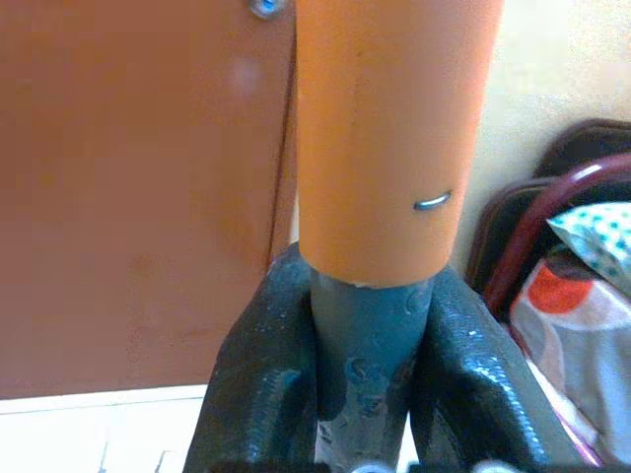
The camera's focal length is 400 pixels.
Give the depth of pixel (219,64) relative to the camera. Report lengths in m. Digits only.
Answer:
0.638
Does pixel (546,195) sit beyond the 2 m mark from the camera?
Answer:
no
How far away from the viewer does pixel (141,346) sit (m)? Digits only.
Answer:
0.908
Tell me how far it is between pixel (593,364) and pixel (498,360). Report lengths in m. Digits only.
Answer:
0.803
Would you say pixel (593,364) sits under 1 m away from the camera?
Answer:
yes
Which is farther away in this picture, pixel (498,360) or pixel (286,160)?
Answer:
pixel (286,160)
How far away does pixel (616,113) sit from the point where this was shot (m)? Digits only.
Answer:
0.865
Give the 3D distance separating pixel (286,160) and pixel (219,64). Report lengths in m. Digits only.
Answer:
0.205
